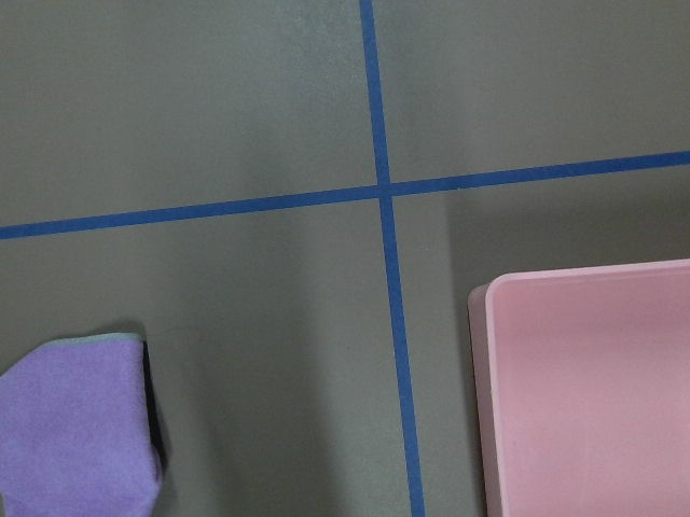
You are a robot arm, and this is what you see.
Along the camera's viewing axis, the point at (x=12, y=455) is 37.1 cm out.
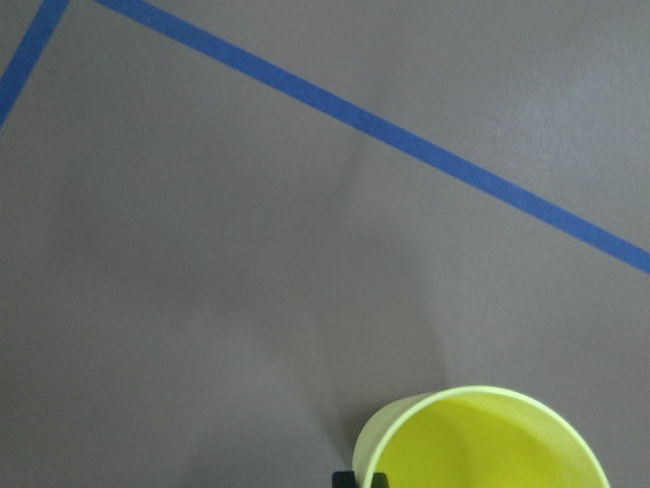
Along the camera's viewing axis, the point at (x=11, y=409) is 20.1 cm out.
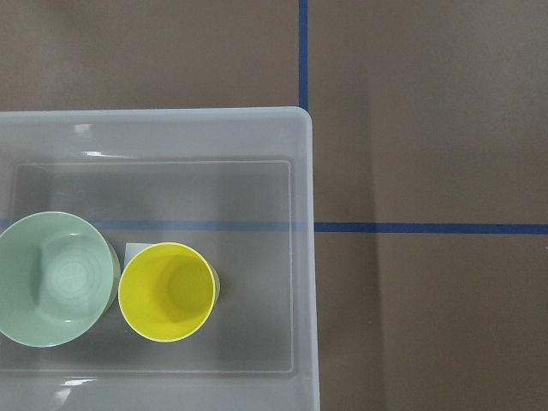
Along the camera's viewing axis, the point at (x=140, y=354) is 38.8 cm out.
